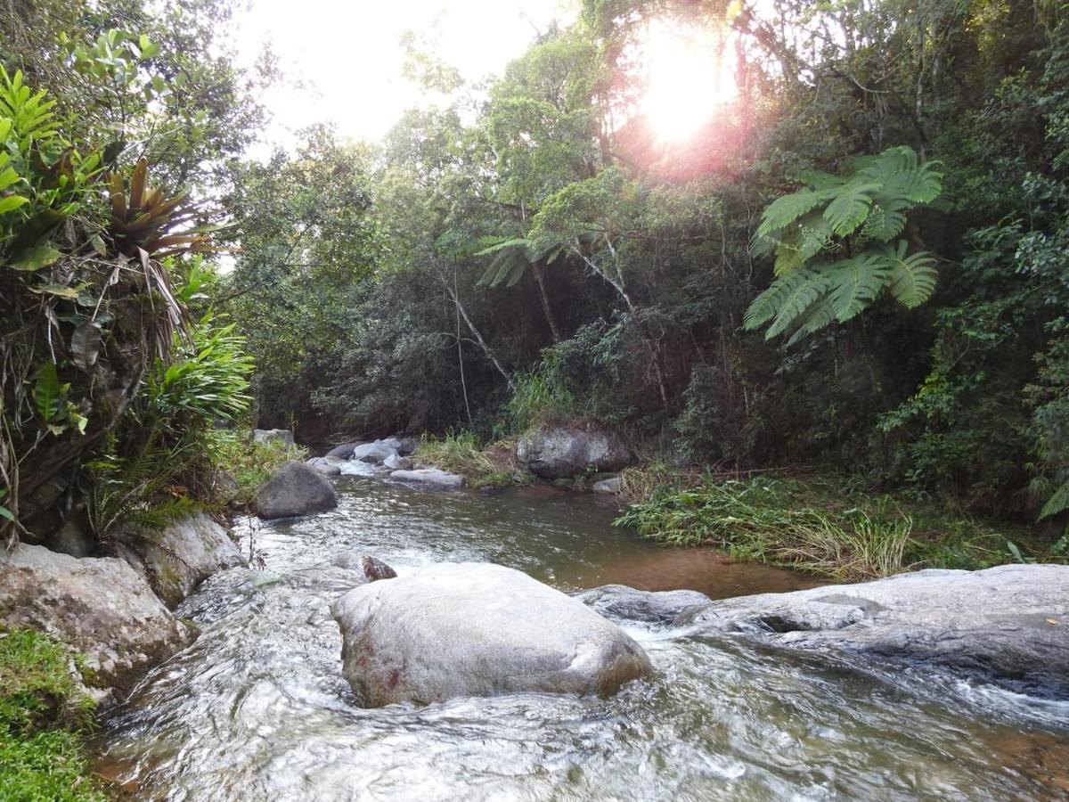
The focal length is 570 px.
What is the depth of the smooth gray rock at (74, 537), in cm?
337.1
